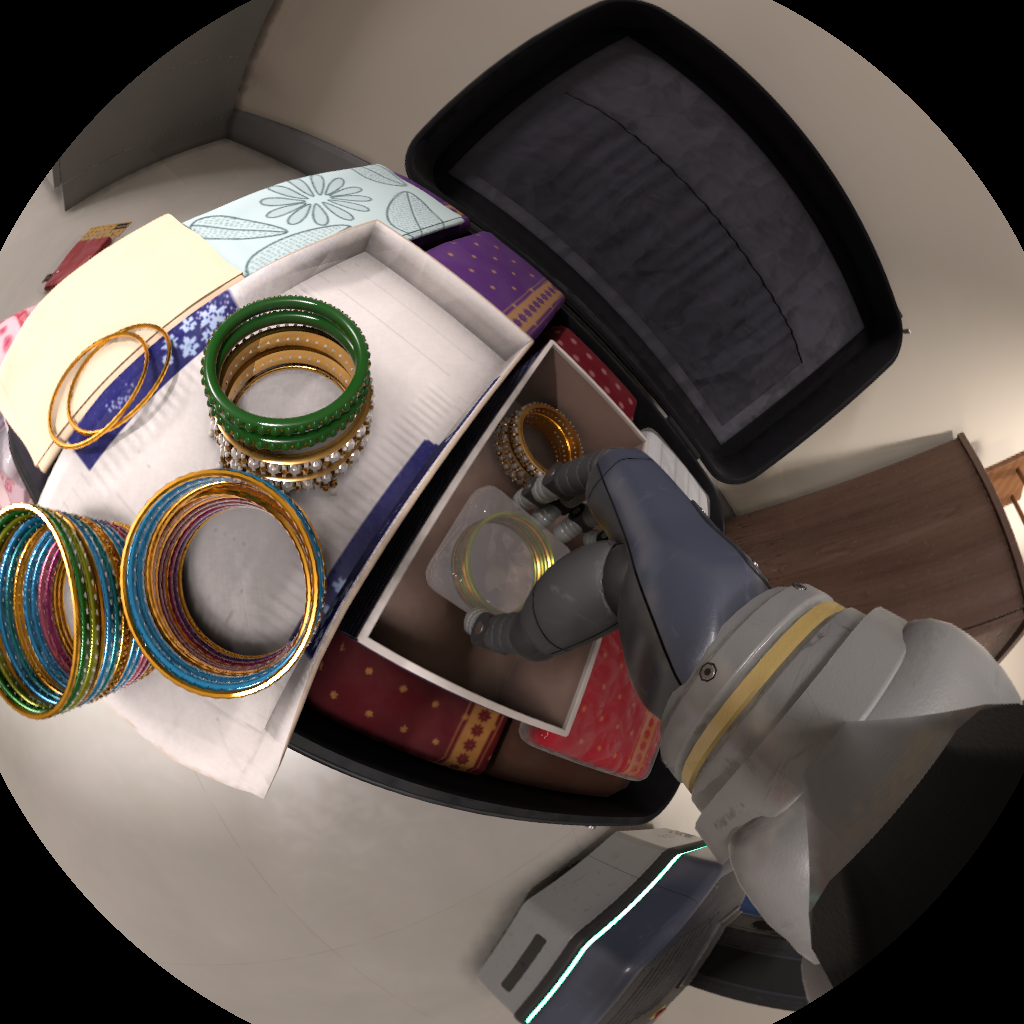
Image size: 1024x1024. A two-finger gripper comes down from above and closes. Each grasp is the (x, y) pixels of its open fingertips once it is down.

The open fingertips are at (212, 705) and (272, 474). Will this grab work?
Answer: Yes

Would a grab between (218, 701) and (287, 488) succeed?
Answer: Yes

